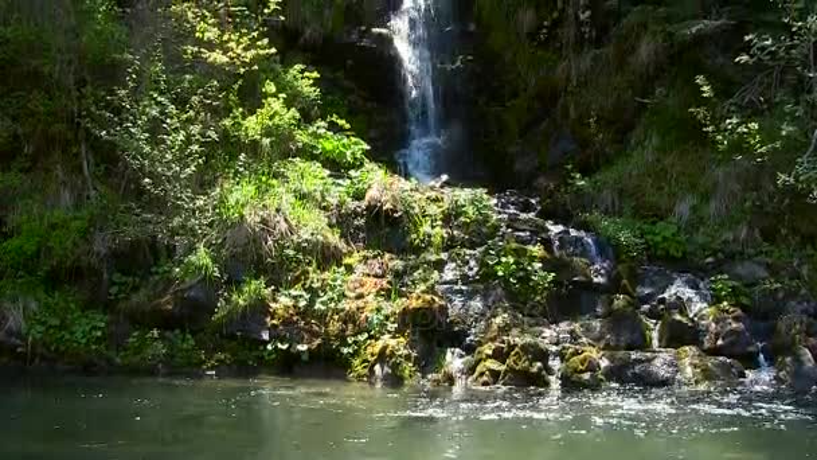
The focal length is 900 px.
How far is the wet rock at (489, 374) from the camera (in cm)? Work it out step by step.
Opposite edges: (470, 376), (501, 376)
Real size ≈ 31.2 cm
Size in pixels = 501 - 470 = 31 px
Depth = focal length * real size / size in pixels = 900 * 31.2 / 31 = 905.8 cm
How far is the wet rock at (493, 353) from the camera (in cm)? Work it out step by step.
Opposite edges: (475, 350), (509, 353)
Real size ≈ 34.8 cm
Size in pixels = sqrt((509 - 475)^2 + (353 - 350)^2) = 34 px
Depth = focal length * real size / size in pixels = 900 * 34.8 / 34 = 921.2 cm
